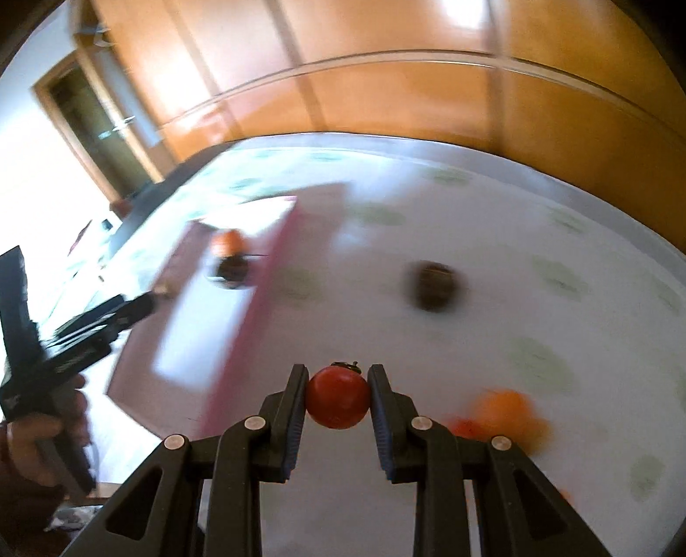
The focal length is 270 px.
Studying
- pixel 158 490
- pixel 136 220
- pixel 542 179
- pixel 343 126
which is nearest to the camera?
pixel 158 490

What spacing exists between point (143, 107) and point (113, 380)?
2.57 m

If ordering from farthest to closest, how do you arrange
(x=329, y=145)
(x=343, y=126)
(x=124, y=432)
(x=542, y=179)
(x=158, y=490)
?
(x=343, y=126) > (x=329, y=145) > (x=542, y=179) > (x=124, y=432) > (x=158, y=490)

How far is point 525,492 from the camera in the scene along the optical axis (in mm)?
41

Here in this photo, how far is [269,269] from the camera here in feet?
0.85

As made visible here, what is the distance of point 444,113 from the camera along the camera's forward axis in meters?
0.35

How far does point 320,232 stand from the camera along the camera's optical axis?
0.30 meters

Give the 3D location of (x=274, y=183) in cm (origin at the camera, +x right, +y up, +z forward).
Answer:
(-11.2, 15.9, 41.7)

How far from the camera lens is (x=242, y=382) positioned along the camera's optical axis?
0.691 feet

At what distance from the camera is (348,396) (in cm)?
9.4

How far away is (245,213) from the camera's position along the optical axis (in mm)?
343

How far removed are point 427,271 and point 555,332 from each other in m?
0.13

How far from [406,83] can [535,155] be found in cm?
22.7

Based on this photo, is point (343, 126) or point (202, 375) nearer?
point (202, 375)

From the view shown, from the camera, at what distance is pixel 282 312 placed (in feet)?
0.81

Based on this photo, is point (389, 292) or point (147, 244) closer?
point (389, 292)

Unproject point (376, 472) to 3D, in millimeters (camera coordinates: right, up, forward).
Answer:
(24, -130, 147)

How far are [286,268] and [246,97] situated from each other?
59.7 centimetres

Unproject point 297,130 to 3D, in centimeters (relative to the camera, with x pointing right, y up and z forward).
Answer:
(-10.9, 36.5, 58.4)

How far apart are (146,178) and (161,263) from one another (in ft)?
12.92

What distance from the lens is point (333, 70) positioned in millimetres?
392

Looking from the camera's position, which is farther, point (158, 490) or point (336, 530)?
point (336, 530)

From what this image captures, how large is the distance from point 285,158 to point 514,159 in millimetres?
401
